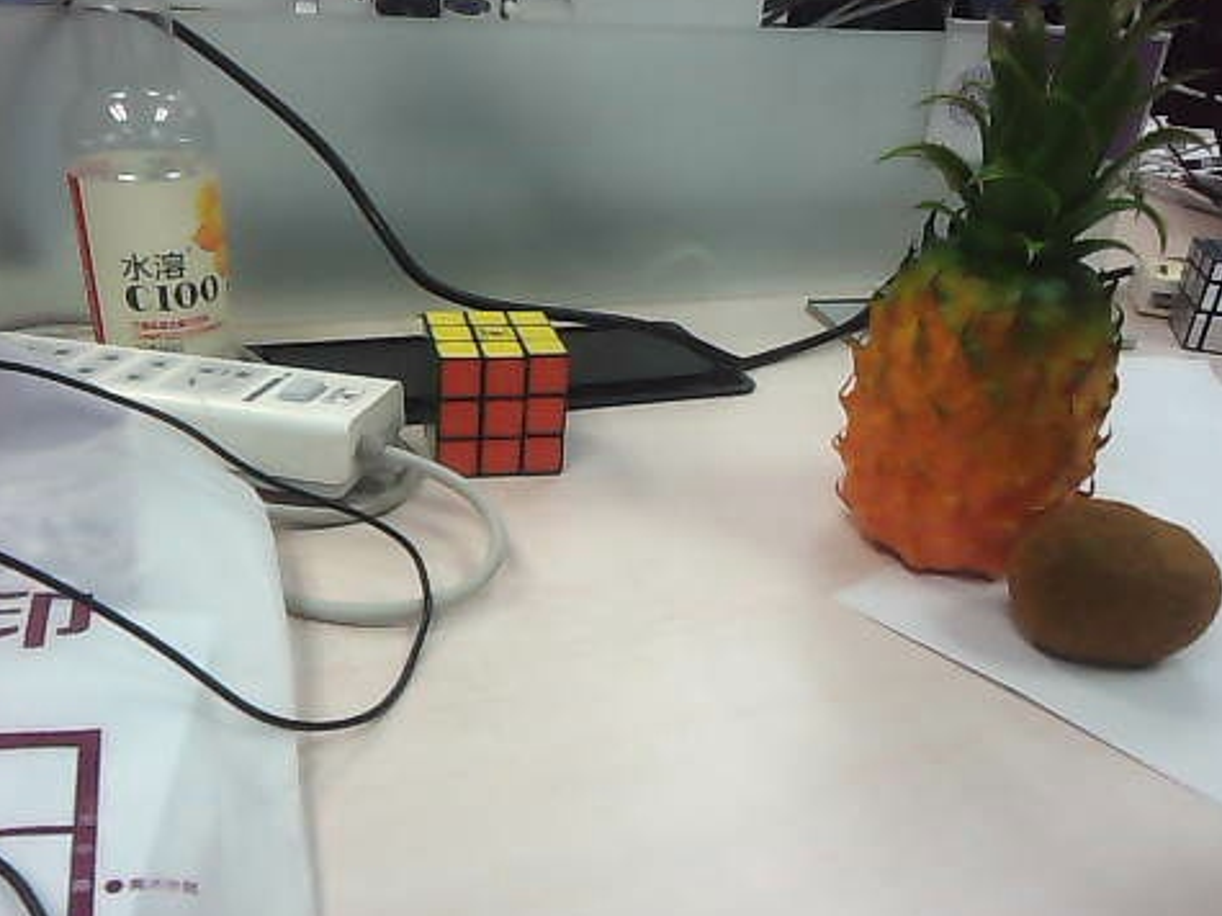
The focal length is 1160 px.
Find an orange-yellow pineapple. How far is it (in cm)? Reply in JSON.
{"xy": [976, 410], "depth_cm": 42.6}
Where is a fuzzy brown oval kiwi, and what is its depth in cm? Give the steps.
Pixel: (1117, 577)
Endpoints: (1088, 664), (1139, 510)
Apparent size = √((1139 − 1088)² + (664 − 510)²) = 162 px
Actual size ≈ 5.7 cm
Depth = focal length × actual size ÷ apparent size = 1160 × 5.7 ÷ 162 = 40.8 cm
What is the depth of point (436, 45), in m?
0.64
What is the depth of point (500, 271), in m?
0.71
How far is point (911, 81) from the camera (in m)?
0.74
